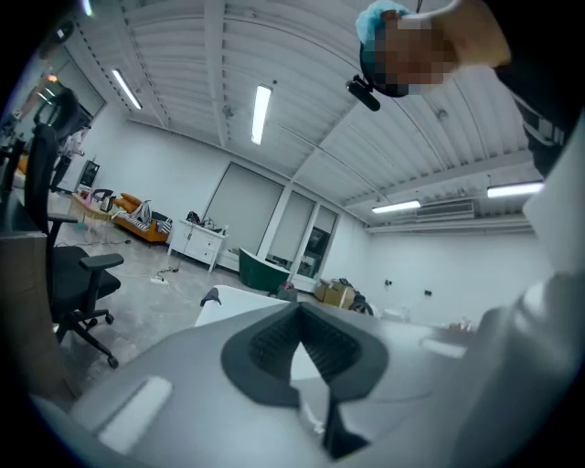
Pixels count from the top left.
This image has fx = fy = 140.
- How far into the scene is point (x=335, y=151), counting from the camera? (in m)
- 2.12 metres
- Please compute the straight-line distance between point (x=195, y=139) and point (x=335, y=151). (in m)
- 3.42 metres
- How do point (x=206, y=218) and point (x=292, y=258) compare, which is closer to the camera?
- Point (x=206, y=218)
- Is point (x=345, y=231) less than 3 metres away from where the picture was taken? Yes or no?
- No
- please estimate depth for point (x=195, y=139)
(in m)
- 2.61 metres
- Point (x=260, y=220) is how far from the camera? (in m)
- 3.29 metres
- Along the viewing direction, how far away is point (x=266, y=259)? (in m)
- 3.32 metres
